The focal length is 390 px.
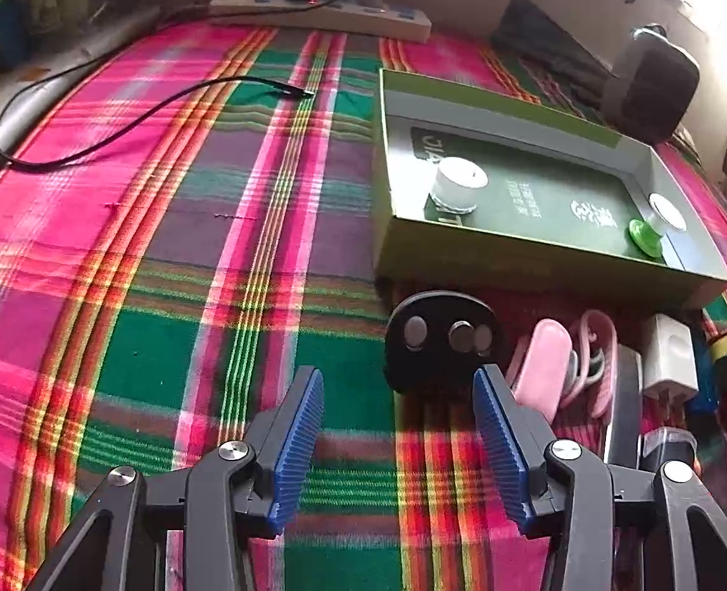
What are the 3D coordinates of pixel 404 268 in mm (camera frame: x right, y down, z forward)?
(17, -11, 160)

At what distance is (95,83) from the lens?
23.2 centimetres

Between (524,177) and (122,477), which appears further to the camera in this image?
(524,177)

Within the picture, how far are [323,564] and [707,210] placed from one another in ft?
1.554

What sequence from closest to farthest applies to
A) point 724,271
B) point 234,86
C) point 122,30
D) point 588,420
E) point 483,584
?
point 483,584
point 588,420
point 724,271
point 234,86
point 122,30

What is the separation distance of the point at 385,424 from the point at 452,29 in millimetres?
529

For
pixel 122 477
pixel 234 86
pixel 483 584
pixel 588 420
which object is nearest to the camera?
pixel 122 477

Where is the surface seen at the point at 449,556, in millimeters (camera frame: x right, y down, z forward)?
(26, 87, 106)

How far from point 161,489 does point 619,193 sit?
0.328 m

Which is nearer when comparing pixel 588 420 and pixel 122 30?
pixel 588 420

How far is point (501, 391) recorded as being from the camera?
100 mm

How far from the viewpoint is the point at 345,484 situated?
0.118 m

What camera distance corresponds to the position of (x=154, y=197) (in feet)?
0.569

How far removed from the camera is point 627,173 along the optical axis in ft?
0.894

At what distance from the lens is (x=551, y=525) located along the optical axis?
6.2 cm

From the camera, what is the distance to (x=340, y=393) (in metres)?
0.136

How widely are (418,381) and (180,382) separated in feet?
0.278

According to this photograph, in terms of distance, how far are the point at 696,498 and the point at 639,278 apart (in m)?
0.146

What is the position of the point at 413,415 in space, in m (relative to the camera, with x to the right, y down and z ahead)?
(0.018, 0.043, 0.135)

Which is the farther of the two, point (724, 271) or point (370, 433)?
point (724, 271)

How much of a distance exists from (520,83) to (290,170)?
311 mm

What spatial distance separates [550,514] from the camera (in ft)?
0.203

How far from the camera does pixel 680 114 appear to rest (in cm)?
31.5
